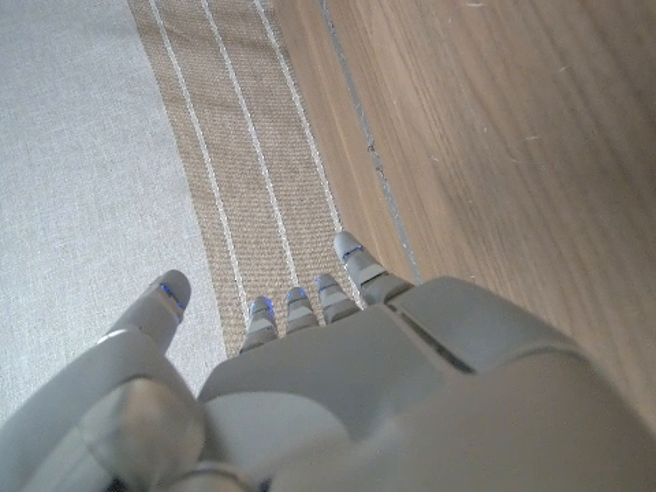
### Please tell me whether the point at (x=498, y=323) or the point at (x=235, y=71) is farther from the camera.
The point at (x=235, y=71).

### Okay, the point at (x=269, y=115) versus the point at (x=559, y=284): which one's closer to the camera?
The point at (x=559, y=284).

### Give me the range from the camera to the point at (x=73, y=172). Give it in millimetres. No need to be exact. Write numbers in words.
Five hundred fifty-four millimetres.

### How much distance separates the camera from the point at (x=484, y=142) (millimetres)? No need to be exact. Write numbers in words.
One hundred eighty-six millimetres.

